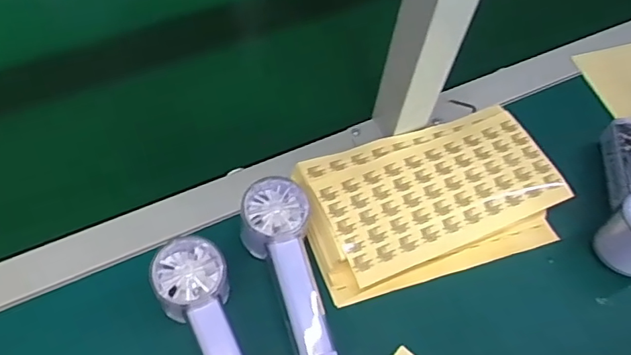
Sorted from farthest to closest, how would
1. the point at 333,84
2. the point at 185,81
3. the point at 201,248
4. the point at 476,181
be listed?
1. the point at 185,81
2. the point at 333,84
3. the point at 476,181
4. the point at 201,248

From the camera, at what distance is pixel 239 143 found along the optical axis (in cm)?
97.5

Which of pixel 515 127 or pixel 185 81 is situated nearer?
pixel 515 127

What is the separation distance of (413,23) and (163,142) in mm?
719

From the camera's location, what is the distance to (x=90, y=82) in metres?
1.003

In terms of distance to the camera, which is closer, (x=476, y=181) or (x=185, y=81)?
(x=476, y=181)

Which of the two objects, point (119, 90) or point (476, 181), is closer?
point (476, 181)

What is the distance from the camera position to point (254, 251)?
1.497 feet

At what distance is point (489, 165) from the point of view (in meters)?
0.488

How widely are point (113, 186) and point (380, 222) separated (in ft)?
2.482

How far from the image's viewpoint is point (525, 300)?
0.505m

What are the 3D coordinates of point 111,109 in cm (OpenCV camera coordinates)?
(-40.2, -13.4, 101.7)

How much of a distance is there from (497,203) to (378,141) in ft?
0.401

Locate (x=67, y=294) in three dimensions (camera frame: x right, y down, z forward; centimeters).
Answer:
(-22.6, 10.6, 46.2)

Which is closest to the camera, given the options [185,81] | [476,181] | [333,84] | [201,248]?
[201,248]

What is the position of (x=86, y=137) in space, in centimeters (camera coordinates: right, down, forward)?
(-45.8, -8.1, 103.0)

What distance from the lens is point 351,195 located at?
460mm

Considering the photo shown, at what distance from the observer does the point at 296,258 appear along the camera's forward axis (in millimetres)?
413

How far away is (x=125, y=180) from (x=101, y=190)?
0.175ft

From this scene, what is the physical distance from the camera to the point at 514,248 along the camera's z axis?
1.620 ft

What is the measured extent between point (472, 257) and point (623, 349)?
164 millimetres

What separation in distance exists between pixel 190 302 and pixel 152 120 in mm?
700

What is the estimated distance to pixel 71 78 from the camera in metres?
0.999
